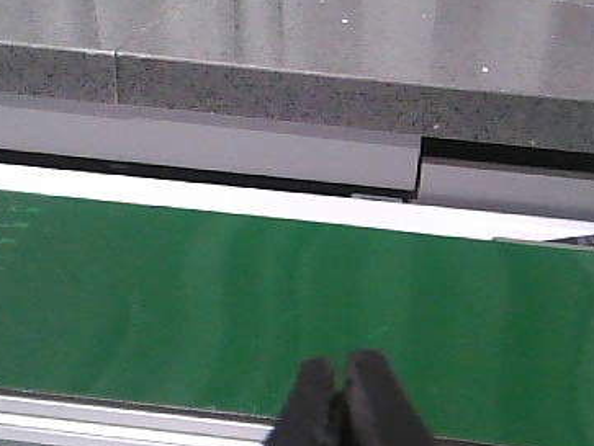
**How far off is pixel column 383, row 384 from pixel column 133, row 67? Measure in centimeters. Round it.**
Approximately 50 centimeters.

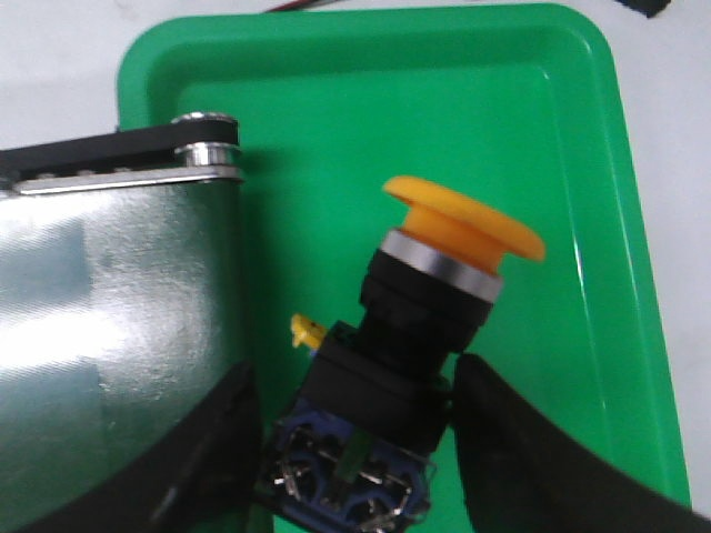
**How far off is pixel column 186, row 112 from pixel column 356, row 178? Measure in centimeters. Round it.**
Approximately 9 centimeters.

